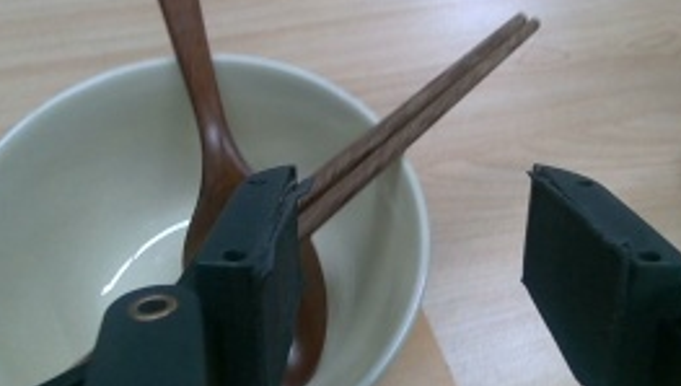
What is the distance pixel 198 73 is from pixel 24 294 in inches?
3.10

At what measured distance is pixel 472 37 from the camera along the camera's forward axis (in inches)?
11.64

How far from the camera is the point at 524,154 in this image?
0.836 feet

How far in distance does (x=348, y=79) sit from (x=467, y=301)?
0.122m

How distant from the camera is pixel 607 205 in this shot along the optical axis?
84 mm

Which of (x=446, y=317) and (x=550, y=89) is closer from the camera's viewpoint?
(x=446, y=317)

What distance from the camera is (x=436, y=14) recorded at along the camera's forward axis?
30.4 centimetres

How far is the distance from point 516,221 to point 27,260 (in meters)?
0.179

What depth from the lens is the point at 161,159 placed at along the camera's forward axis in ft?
0.627

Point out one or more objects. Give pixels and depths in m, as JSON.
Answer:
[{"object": "spoon", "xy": [198, 86], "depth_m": 0.169}]

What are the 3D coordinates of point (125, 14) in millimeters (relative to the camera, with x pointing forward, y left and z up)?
(285, 109, 91)

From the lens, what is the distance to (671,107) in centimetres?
27.9

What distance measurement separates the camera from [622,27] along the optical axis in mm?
311

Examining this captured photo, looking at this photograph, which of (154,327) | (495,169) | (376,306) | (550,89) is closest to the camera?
(154,327)

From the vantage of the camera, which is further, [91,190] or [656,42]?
[656,42]

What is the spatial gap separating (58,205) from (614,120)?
0.244 metres

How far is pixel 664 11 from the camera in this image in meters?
0.322

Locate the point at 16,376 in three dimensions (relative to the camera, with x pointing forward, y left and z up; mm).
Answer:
(139, 78, -45)
